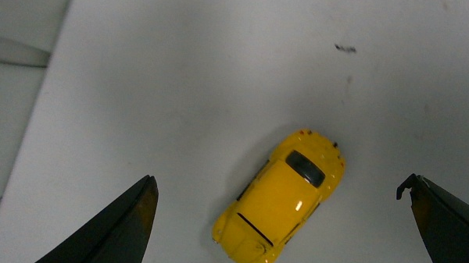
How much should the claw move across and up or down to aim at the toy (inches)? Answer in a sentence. Lining up the fingers on the toy means moving them 0.4 inches to the right and 2.6 inches down.
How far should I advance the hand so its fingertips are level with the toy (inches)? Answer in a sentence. Looking down the gripper's axis, the fingertips are behind the toy by 2.1 inches.
